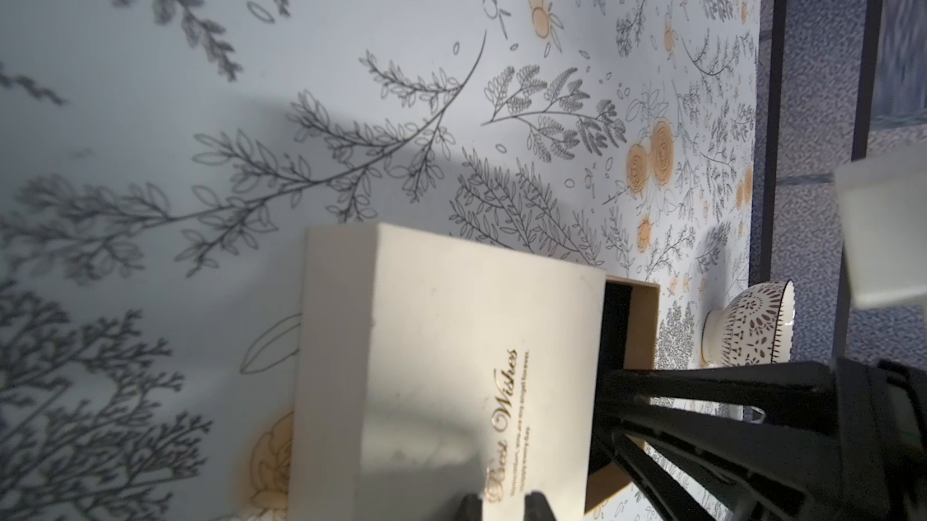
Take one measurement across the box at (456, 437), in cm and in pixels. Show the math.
Real size: about 9.3 cm
Opposite edges: (294, 425), (588, 447)
Size in pixels = sqrt((588 - 294)^2 + (447 - 425)^2) = 295 px
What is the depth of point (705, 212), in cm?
32.9
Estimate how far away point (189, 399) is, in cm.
8.1
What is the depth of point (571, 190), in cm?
17.8
